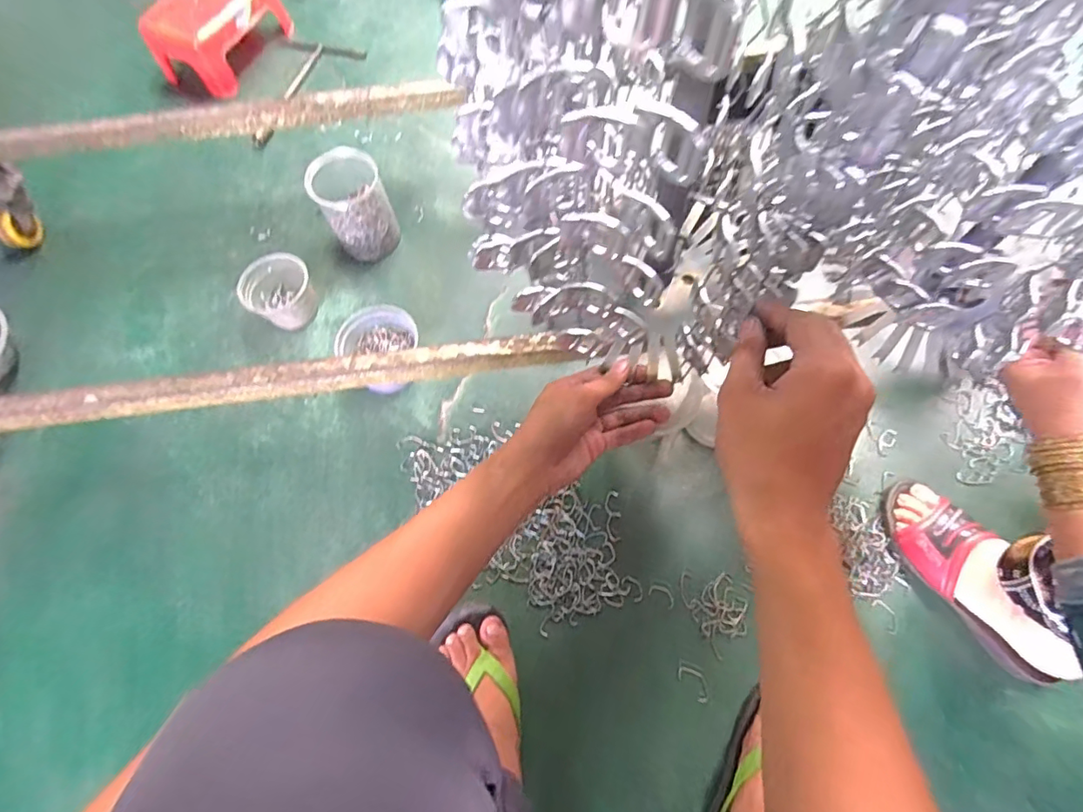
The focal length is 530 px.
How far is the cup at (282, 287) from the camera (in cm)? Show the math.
Endpoints: (235, 292), (316, 293)
Physical size ≈ 12.8 cm
Size in pixels = √((316 − 235)² + (293 − 292)²) = 81 px
Depth = focal length × physical size / size in pixels = 530 × 12.8 / 81 = 83.8 cm
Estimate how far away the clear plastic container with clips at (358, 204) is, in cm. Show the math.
Endpoints: (325, 152), (391, 254)
Physical size ≈ 19.5 cm
Size in pixels = √((391 − 325)² + (254 − 152)²) = 121 px
Depth = focal length × physical size / size in pixels = 530 × 19.5 / 121 = 85.4 cm
